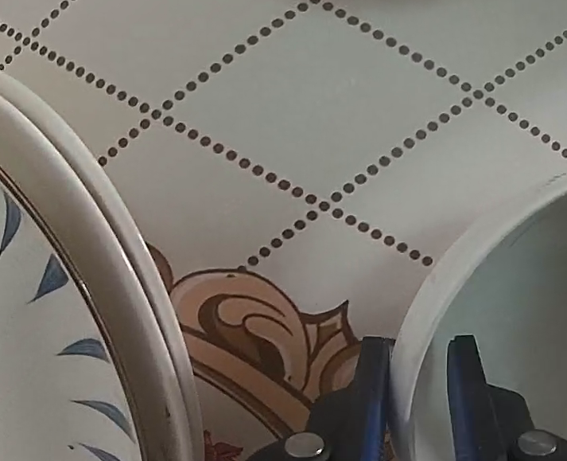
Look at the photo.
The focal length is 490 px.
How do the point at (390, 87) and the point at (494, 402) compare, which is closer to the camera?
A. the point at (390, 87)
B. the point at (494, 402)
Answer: B
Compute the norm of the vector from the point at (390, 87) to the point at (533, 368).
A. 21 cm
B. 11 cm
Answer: B
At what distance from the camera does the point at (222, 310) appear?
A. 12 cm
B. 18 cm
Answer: B
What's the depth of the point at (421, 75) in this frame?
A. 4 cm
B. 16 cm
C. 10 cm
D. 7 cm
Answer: B
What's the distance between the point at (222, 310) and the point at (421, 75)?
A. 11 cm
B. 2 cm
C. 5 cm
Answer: A
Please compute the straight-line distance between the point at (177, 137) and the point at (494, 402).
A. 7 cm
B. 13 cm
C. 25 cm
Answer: B
